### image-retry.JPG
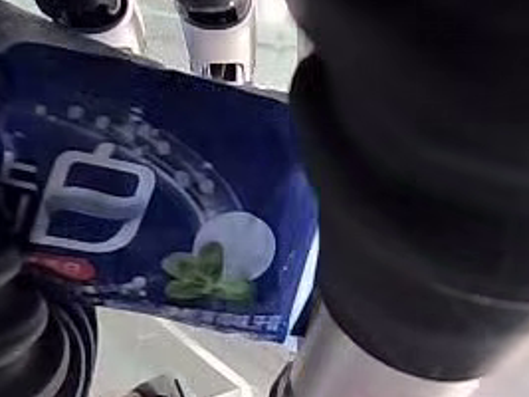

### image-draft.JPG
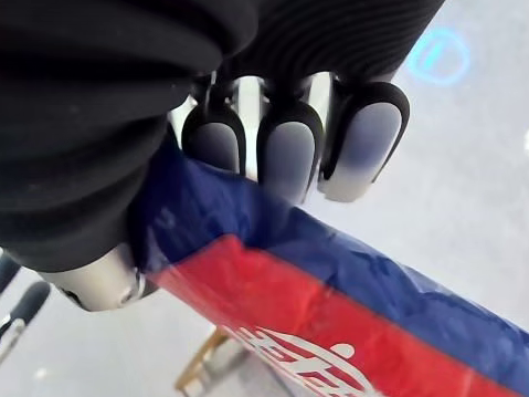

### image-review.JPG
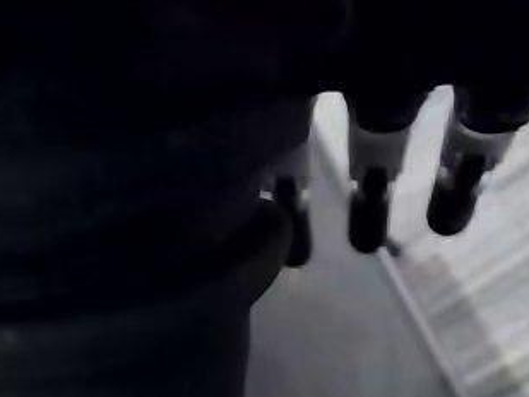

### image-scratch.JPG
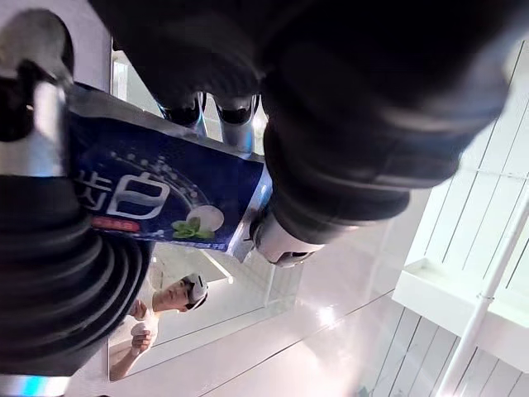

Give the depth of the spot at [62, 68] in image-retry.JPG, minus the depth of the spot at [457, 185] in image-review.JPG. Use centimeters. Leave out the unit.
-5.8
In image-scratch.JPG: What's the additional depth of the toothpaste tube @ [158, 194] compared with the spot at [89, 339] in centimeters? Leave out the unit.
3.9
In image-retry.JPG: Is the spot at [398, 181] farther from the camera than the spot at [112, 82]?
no
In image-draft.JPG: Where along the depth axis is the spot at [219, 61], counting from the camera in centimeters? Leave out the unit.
6.0
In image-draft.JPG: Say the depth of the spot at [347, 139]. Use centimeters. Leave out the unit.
9.4
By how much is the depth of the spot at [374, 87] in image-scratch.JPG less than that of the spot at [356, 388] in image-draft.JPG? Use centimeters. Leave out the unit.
3.5
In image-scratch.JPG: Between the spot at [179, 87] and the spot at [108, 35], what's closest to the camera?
spot at [179, 87]
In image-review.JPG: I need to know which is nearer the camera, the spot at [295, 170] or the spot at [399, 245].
spot at [295, 170]
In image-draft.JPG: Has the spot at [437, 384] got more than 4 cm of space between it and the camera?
yes
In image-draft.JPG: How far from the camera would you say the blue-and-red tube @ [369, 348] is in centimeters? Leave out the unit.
7.3
